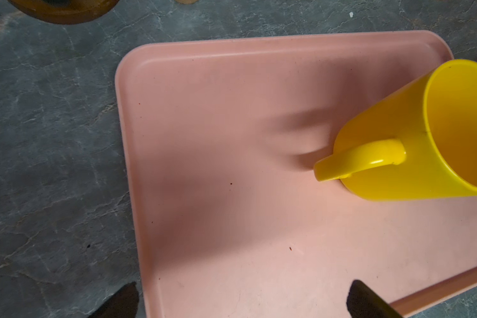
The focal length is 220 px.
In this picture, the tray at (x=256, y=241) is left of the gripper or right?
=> right
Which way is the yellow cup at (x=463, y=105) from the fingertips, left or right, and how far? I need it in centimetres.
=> right 16.4 cm
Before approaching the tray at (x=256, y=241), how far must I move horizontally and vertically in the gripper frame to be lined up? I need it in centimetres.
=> right 1.4 cm, down 4.9 cm
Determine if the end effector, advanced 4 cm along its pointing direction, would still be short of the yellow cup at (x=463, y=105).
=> yes
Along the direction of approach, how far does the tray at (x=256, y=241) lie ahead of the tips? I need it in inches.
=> roughly 3.3 in
